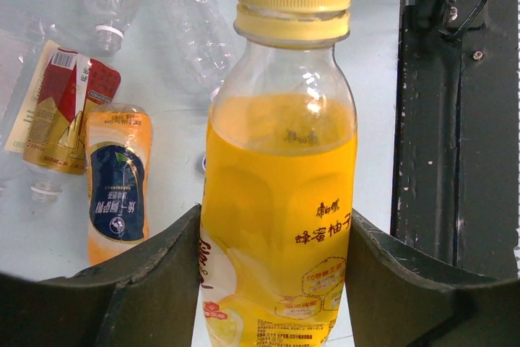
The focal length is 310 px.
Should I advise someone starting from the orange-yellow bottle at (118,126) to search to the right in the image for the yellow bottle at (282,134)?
yes
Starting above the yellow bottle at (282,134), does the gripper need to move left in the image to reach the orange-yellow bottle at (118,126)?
yes
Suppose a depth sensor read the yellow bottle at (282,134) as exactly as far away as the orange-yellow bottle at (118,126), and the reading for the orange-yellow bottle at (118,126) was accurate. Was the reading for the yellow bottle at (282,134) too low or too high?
too high
